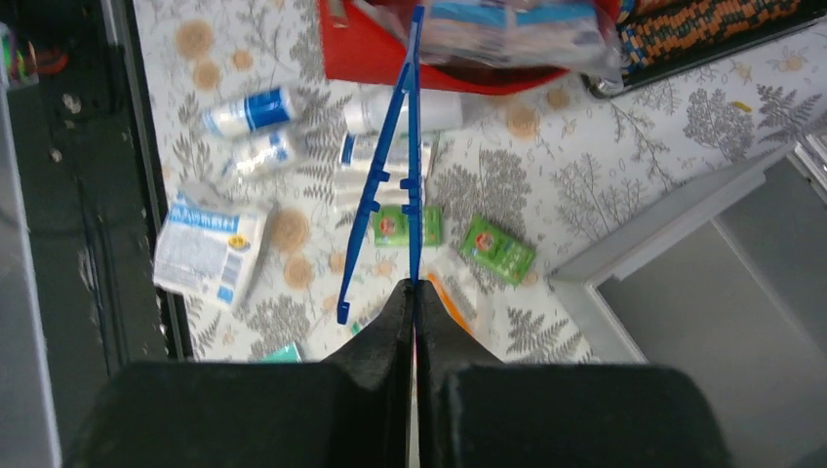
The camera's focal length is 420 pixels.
Question: Could you tell me the width of the green packet located at (492, 248)? Tell me briefly.
Answer: 33 mm or so.

Question: Actual length of the green packet located at (492, 248), please. Answer in a sentence.
Answer: It measures roughly 60 mm.

